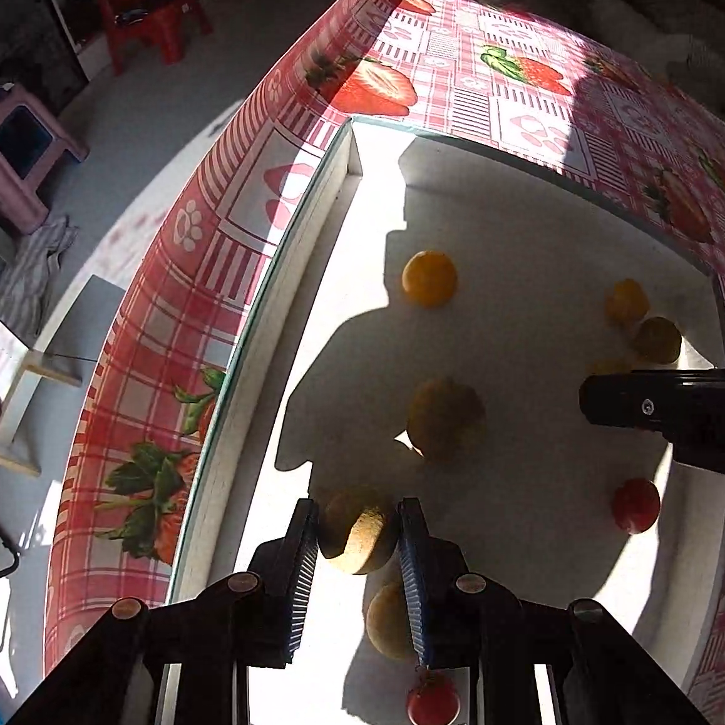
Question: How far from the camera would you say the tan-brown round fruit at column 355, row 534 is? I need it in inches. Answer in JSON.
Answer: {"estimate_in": 4.2}

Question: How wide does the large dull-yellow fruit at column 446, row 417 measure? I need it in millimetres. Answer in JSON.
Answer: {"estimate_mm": 27}

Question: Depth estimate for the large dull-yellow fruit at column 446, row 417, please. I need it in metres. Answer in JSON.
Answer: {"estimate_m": 0.116}

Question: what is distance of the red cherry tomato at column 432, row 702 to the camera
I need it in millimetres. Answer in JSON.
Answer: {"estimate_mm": 101}

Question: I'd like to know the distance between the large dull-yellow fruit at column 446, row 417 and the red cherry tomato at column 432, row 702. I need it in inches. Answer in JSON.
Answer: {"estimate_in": 3.8}

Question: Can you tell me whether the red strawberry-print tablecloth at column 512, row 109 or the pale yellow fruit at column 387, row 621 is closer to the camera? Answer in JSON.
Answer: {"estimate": "pale yellow fruit"}

